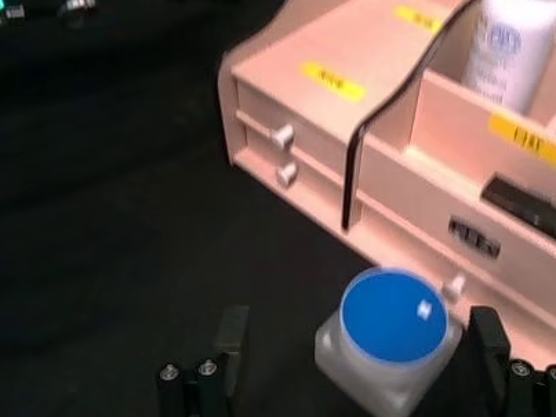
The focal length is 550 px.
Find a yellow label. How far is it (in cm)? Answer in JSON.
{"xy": [501, 127], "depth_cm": 30.6}
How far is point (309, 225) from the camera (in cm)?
36.9
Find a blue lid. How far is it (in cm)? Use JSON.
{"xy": [395, 315], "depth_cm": 26.6}
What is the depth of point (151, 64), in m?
0.49
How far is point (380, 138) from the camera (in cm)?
32.4
